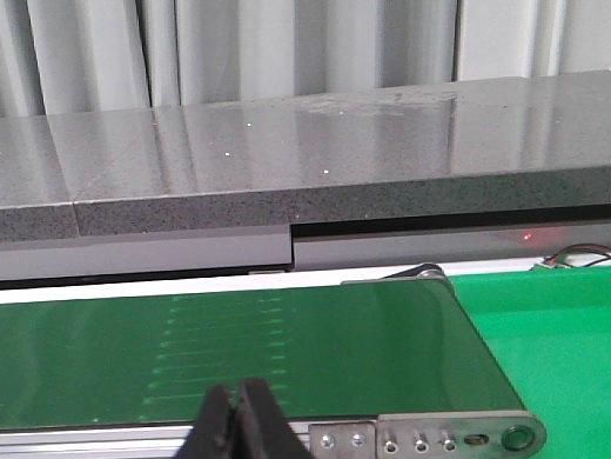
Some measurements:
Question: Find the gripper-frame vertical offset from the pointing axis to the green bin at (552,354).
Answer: down by 0.140 meters

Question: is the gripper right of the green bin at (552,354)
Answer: no

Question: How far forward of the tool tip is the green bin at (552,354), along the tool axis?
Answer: roughly 0.280 meters

